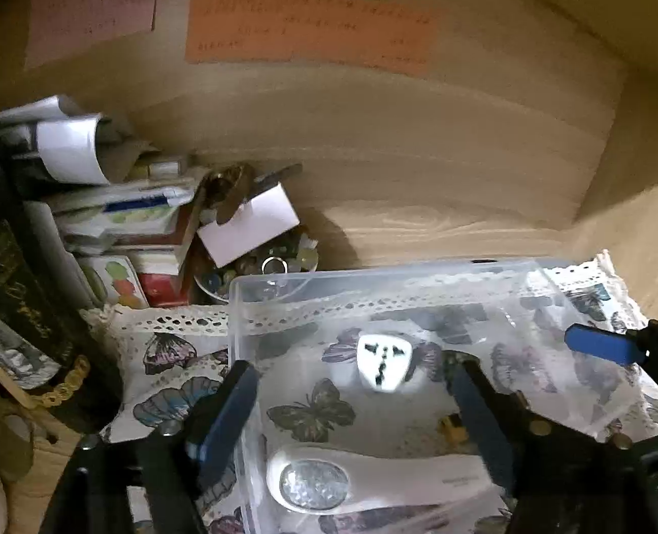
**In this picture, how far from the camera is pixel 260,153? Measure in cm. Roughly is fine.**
It's 26 centimetres away.

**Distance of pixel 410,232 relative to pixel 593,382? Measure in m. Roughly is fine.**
I get 0.27 metres.

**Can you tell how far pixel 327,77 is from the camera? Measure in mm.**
Approximately 228 millimetres.

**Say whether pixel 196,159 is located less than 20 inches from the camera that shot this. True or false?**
True.

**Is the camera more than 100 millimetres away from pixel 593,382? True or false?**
True.

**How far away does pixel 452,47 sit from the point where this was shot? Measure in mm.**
The depth is 217 millimetres.

